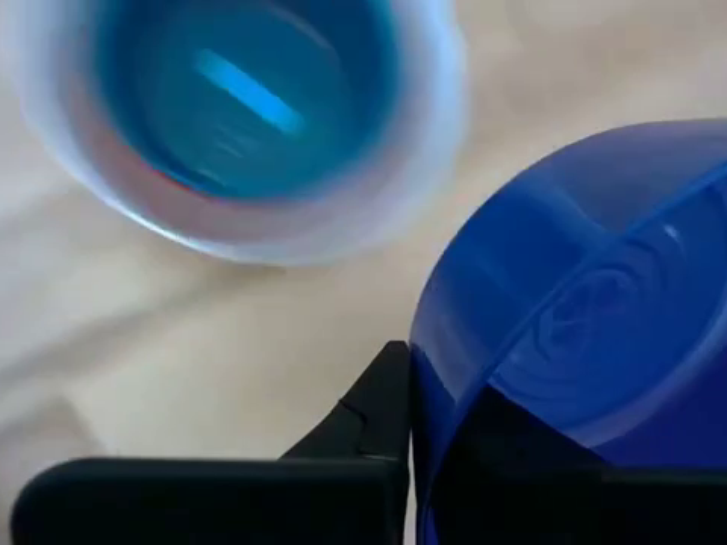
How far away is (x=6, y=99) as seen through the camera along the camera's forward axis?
8.49 inches

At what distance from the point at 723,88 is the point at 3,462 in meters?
0.44

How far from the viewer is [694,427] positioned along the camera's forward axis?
5.21 inches

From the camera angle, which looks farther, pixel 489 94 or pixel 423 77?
pixel 489 94

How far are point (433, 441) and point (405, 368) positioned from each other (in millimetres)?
16

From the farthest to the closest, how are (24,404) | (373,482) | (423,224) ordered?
1. (423,224)
2. (24,404)
3. (373,482)

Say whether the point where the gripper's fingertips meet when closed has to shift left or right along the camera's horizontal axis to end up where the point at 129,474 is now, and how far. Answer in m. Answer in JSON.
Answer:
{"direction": "left", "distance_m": 0.027}

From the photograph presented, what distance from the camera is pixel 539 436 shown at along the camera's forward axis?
0.06m

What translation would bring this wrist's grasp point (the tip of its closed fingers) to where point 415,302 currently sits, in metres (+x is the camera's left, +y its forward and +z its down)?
(-0.017, 0.141, -0.005)

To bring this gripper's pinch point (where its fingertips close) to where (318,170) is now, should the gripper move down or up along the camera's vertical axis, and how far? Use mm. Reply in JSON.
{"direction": "up", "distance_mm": 69}

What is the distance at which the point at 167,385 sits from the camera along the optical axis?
219mm

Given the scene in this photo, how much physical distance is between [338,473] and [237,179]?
208 millimetres

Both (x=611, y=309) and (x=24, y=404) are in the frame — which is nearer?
(x=611, y=309)

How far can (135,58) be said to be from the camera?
215mm

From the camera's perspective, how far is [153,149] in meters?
0.21

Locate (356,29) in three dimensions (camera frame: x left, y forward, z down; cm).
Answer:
(0.3, 23.4, -11.6)

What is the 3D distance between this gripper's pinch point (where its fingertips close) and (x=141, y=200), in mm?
123

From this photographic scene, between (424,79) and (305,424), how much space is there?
0.572ft

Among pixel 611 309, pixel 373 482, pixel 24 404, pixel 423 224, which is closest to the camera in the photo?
pixel 373 482

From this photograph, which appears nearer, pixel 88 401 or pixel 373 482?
pixel 373 482

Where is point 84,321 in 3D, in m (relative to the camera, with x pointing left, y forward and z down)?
(0.123, 0.214, 0.022)

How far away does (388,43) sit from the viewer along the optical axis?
23.0 cm

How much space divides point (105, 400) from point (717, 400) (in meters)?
0.23

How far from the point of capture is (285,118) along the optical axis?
235mm

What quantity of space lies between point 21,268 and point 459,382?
215 millimetres

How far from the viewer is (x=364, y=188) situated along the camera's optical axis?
0.773ft

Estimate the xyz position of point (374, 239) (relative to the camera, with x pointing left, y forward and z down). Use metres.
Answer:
(-0.006, 0.247, -0.016)
